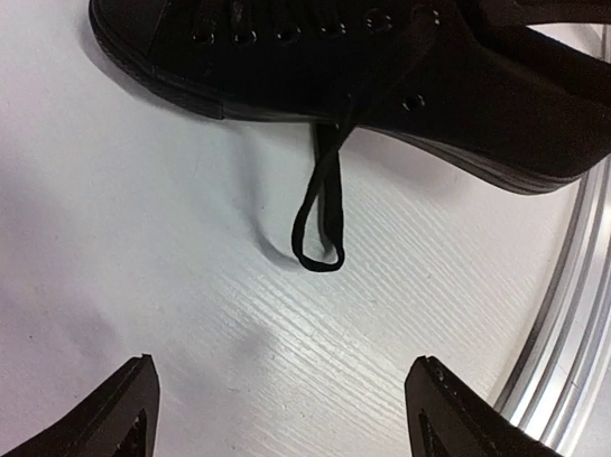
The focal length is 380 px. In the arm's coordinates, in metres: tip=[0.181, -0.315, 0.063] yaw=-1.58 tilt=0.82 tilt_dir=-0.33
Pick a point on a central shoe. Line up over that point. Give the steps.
Central shoe: at (235, 30)
Where the gripper would land: (241, 350)
Offset right in the image ≈ -0.017 m
Offset up in the image ≈ 0.118 m
Image right, in the arm's axes = (cos(yaw), sin(yaw)) = (cos(-1.58), sin(-1.58)) = (-0.009, -1.000)
Image up, in the arm's axes = (-sin(yaw), cos(yaw)) = (1.000, -0.009)
Move = offset right × image right + offset up × image up = -0.017 × (-0.009, -1.000) + 0.118 × (1.000, -0.009) = (0.118, 0.016) m
Goal = tip + move = (0.181, -0.315) + (0.118, 0.016) = (0.299, -0.299) m
Distance to move = √(0.118² + 0.016²) = 0.119 m
Lined up to begin with (within 0.02 m)? 0.119 ≥ 0.02, so no
